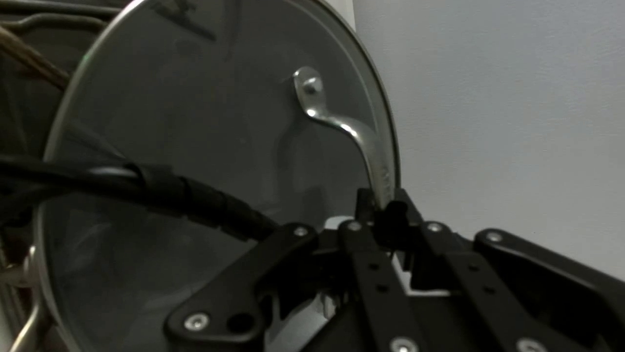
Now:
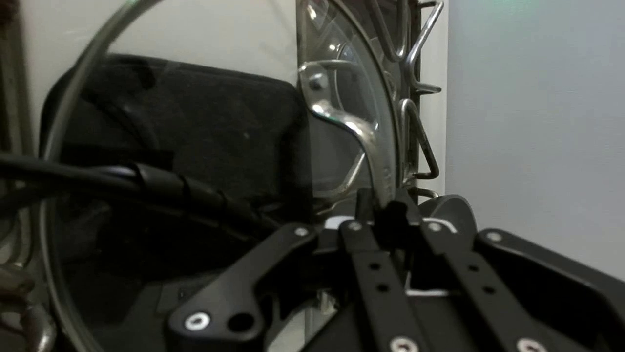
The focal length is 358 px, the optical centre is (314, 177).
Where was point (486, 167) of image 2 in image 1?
[413, 14]
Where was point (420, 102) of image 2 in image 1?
out of view
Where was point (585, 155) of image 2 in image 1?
out of view
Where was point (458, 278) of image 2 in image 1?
on the gripper
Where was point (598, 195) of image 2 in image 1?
[578, 14]
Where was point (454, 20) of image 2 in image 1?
out of view
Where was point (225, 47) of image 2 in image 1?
out of view
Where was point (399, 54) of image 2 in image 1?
out of view
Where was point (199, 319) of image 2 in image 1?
on the gripper
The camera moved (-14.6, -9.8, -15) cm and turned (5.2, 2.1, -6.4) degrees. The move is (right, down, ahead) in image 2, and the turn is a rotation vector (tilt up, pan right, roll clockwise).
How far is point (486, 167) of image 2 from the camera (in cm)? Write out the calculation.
In image 1: (413, 14)
Lens distortion: small
Corrected for the turn = (413, 14) rotated by (-5.2, -2.1, 6.4) degrees = (411, 64)
Shift in y = 64 - 167 = -103 px
Pixels from centre = 64 - 177 = -113 px
Depth = (focal length * move down - pixels from centre * move ahead) / shift = (358 * (-9.8) - (-113) * (-15)) / (-103) = (-3508.4 - 1695) / (-103) = -5203.4 / (-103) = 50.5 cm
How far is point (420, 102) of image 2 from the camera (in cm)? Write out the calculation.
In image 1: out of view, so can't triangulate
Estimated depth: about 43.7 cm
